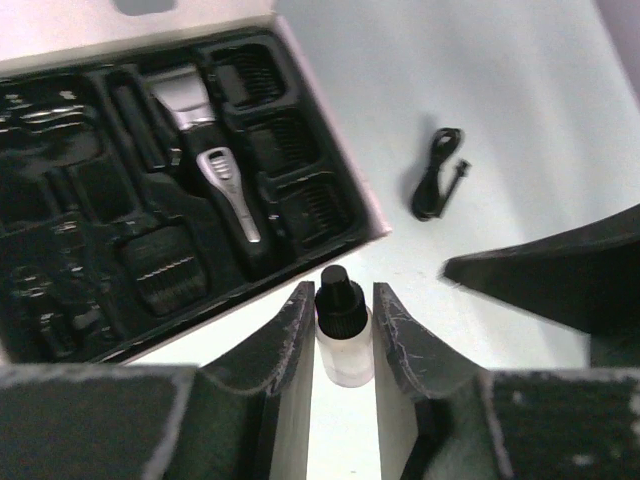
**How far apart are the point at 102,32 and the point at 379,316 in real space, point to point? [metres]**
0.312

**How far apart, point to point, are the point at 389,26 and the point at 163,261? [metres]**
0.359

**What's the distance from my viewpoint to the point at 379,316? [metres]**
0.111

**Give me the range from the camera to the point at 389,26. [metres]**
0.476

